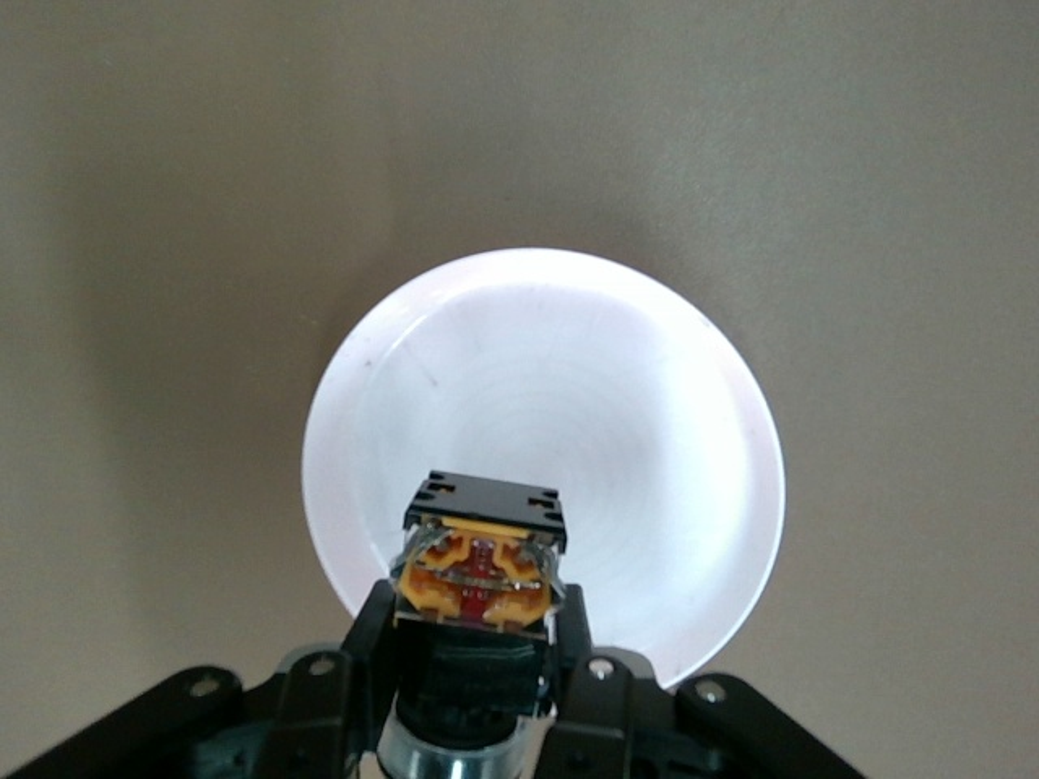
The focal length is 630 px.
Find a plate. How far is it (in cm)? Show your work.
Pixel: (557, 369)
Edges: (314, 397), (782, 506)
Size in pixels = sqrt((782 - 314)**2 + (506 - 397)**2) = 481 px
Physical size ~ 18.2 cm
Distance = focal length * physical size / size in pixels = 630 * 18.2 / 481 = 23.8 cm
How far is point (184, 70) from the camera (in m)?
0.25
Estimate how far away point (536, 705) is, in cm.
13.7
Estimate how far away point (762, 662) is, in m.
0.26
